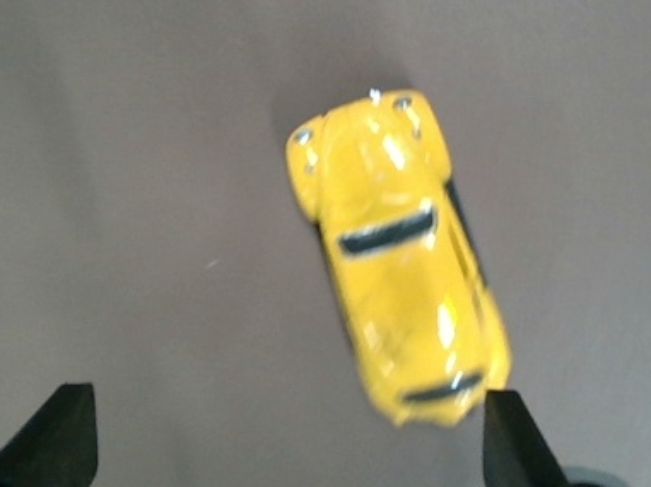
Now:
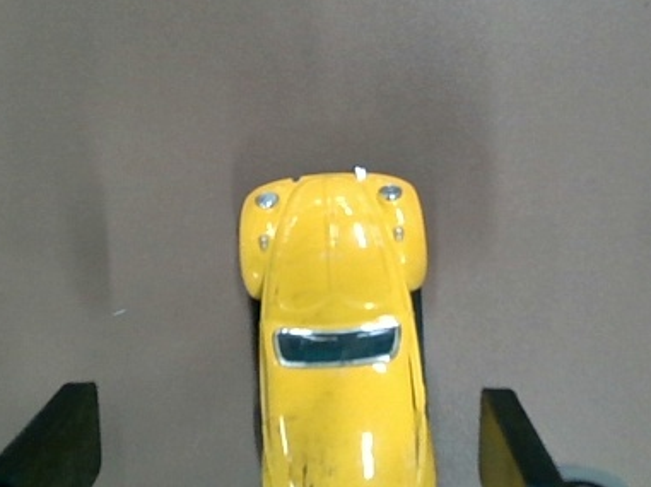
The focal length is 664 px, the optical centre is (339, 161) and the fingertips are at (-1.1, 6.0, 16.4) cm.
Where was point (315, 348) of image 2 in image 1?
[370, 242]
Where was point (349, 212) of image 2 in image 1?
[375, 128]
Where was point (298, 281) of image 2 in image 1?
[345, 192]
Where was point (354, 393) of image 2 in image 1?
[410, 267]
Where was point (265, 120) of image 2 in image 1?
[287, 74]
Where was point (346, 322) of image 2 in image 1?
[391, 214]
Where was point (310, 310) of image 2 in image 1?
[360, 212]
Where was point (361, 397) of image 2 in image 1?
[417, 269]
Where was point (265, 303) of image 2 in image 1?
[323, 219]
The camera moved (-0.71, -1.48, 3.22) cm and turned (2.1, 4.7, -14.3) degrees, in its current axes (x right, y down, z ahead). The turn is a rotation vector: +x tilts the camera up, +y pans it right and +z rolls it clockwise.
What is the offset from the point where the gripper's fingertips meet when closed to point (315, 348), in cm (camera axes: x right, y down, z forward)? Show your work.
Same point in image 1: (370, 242)
Lens distortion: small
Without the rotation = (370, 242) rotated by (-2.1, -4.7, 14.3) degrees = (292, 265)
Disparity in y = 265 - 348 = -83 px
Pixels from centre = 265 - 161 = 104 px
Depth = (focal length × move down - pixels from centre × move ahead) / disparity = (664 × (-1.48) - 104 × 3.22) / (-83) = (-982.72 - 334.88) / (-83) = -1317.6 / (-83) = 15.9 cm
Right of the camera = (x - centre x) × depth / focal length = (315 - 339) × 15.9 / 664 = -0.6 cm
Down from the camera = (y - centre y) × depth / focal length = (348 - 161) × 15.9 / 664 = 4.5 cm
From the fingertips = (right, down, depth) - fingertips = (-0.6, 4.5, 15.9) - (-1.1, 6.0, 16.4) = (0.5, -1.5, -0.5) cm
Is that point where the fingertips would close? maybe
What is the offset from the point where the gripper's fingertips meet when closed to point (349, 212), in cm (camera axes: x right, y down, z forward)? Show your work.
Same point in image 1: (375, 128)
Lens distortion: small
Without the rotation = (375, 128) rotated by (-2.1, -4.7, 14.3) degrees = (325, 155)
Disparity in y = 155 - 212 = -57 px
Pixels from centre = 155 - 161 = -6 px
Depth = (focal length × move down - pixels from centre × move ahead) / disparity = (664 × (-1.48) - (-6) × 3.22) / (-57) = (-982.72 - (-19.32)) / (-57) = -963.4 / (-57) = 16.9 cm
Right of the camera = (x - centre x) × depth / focal length = (349 - 339) × 16.9 / 664 = 0.3 cm
Down from the camera = (y - centre y) × depth / focal length = (212 - 161) × 16.9 / 664 = 1.3 cm
From the fingertips = (right, down, depth) - fingertips = (0.3, 1.3, 16.9) - (-1.1, 6.0, 16.4) = (1.4, -4.7, 0.5) cm
Is that point where the fingertips would close? no
